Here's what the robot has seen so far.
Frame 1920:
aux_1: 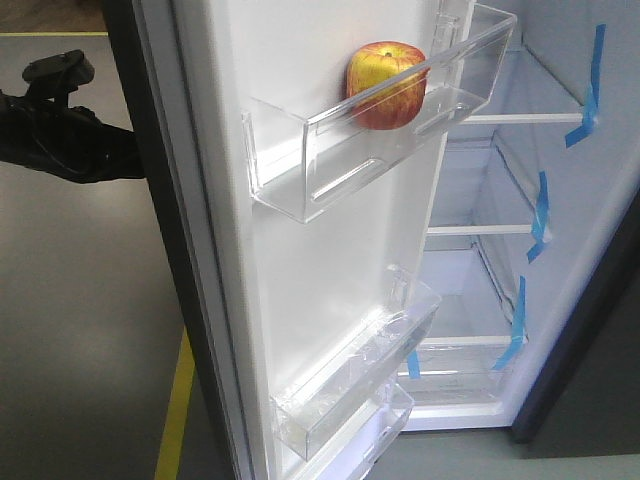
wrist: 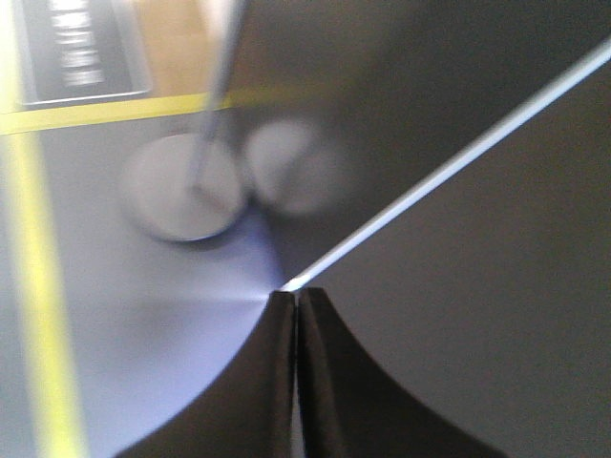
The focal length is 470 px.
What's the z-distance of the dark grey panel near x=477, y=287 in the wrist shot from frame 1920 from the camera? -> 50.3 centimeters.
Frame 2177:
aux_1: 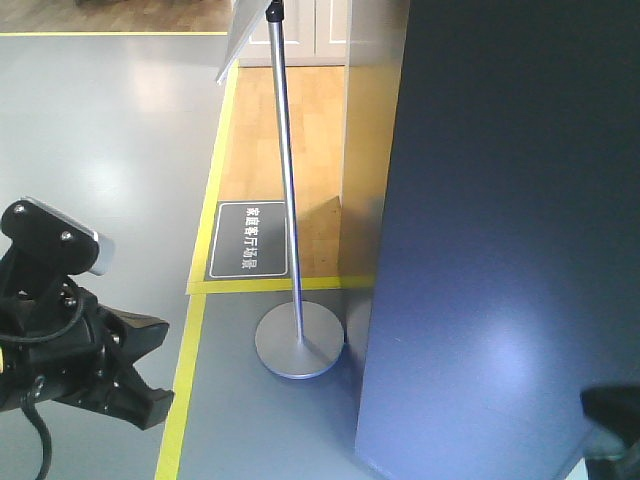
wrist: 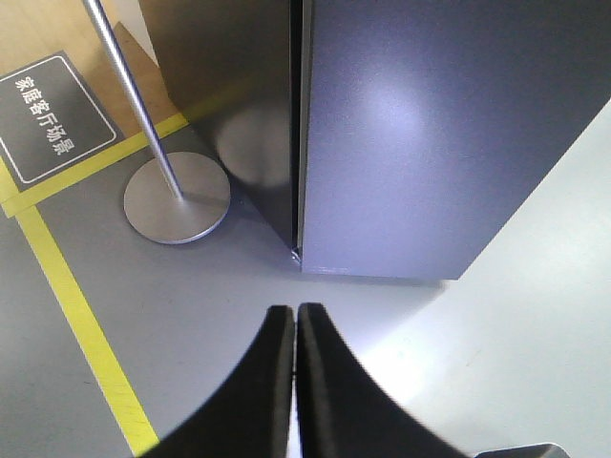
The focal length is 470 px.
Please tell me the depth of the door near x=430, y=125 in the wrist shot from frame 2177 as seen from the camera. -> 61.2 centimeters.
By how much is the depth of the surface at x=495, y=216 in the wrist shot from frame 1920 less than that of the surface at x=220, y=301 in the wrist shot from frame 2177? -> 62.6 centimeters.
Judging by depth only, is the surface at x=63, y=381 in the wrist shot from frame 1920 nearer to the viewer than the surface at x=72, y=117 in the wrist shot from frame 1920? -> Yes.
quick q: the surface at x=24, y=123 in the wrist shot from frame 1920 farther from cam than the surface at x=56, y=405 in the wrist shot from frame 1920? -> Yes.
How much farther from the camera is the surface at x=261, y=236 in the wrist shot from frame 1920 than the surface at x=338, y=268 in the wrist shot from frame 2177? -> 16.7 centimeters.
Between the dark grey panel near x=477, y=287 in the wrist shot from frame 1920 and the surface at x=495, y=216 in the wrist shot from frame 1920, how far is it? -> 8.0 centimeters.
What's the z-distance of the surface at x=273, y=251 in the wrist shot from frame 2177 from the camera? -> 116.7 centimeters.
